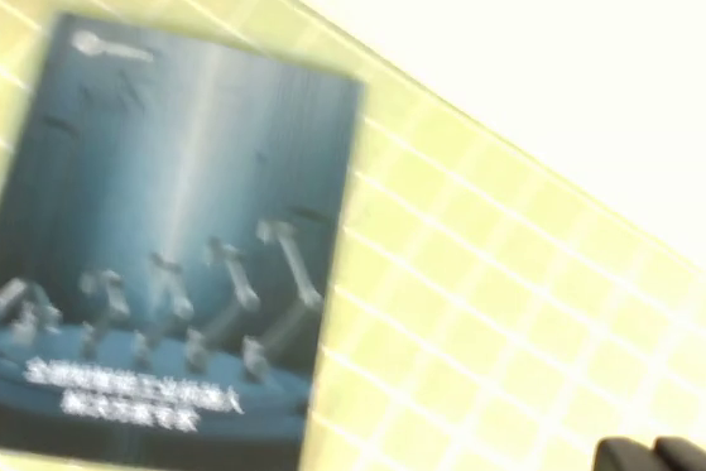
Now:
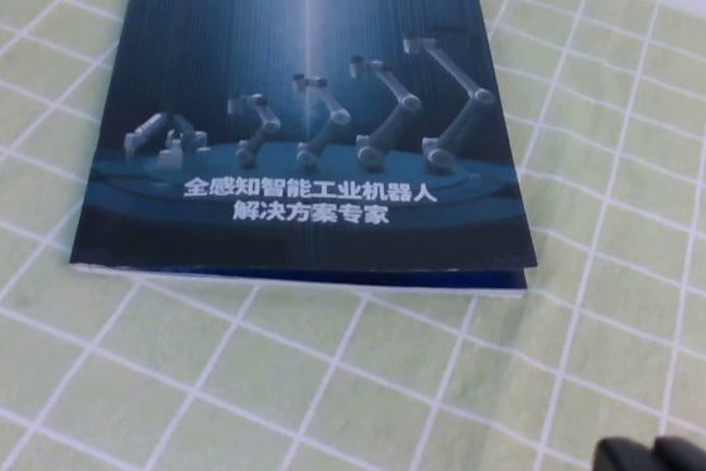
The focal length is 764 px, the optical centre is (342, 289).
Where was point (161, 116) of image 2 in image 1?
[20, 284]
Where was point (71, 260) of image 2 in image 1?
out of view
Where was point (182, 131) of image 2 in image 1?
[38, 305]
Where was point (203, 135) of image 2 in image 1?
[56, 313]
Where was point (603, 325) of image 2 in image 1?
out of view
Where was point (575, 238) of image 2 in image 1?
[358, 437]
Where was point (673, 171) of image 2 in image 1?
[467, 371]
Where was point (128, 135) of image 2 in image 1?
out of view
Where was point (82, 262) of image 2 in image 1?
out of view
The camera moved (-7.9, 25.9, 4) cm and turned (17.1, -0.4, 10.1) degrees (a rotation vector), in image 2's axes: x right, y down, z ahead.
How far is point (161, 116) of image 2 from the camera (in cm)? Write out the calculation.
Same point in image 1: (20, 284)
Lens distortion: small
With the camera's turn undone = (20, 284) rotated by (-17.1, 0.4, -10.1) degrees = (34, 578)
Disparity in y = 578 − 116 = 462 px
Pixels from centre = 578 − 289 = 289 px
Depth = (focal length × move down − pixels from centre × move ahead) ÷ disparity = (764 × 25.9 − 289 × 4) ÷ 462 = (19787.6 − 1156) ÷ 462 = 18631.6 ÷ 462 = 40.3 cm
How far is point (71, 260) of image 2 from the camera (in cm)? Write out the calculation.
Same point in image 1: out of view, so can't triangulate
Depth ≈ 35.0 cm
